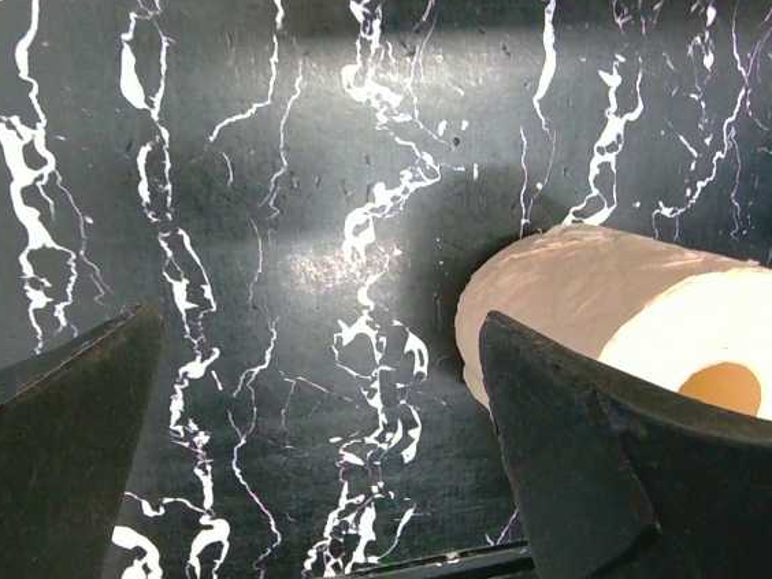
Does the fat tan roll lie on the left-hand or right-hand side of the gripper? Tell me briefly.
Easy: right.
